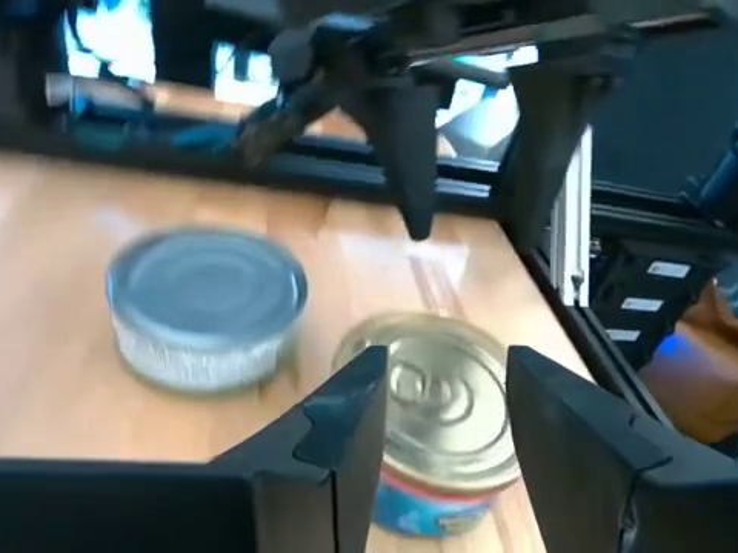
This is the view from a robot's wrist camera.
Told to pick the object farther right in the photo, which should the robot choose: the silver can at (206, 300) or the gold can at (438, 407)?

the gold can

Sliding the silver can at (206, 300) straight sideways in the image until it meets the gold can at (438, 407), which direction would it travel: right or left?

right

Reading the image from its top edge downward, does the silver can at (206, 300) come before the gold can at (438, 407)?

yes

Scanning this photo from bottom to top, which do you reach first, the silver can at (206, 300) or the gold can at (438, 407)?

the gold can

